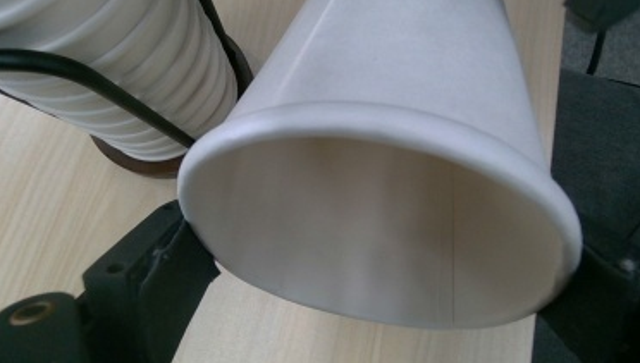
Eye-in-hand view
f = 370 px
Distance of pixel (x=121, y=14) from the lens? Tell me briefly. Pixel (x=121, y=14) lies at roughly 5.0 in from the camera.
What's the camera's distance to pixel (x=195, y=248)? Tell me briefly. Relative to the camera, pixel (x=195, y=248) sits at a depth of 3.3 in.
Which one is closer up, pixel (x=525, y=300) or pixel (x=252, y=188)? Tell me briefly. Pixel (x=525, y=300) and pixel (x=252, y=188) differ in depth, and the closer of them is pixel (x=525, y=300).
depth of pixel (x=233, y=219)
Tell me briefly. The z-distance from the camera to pixel (x=233, y=219) is 3.5 in.
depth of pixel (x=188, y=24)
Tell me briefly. Pixel (x=188, y=24) is at a depth of 6.5 in.
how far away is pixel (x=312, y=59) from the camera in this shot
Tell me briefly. Along the camera's viewing axis, pixel (x=312, y=59) is 2.4 in out.
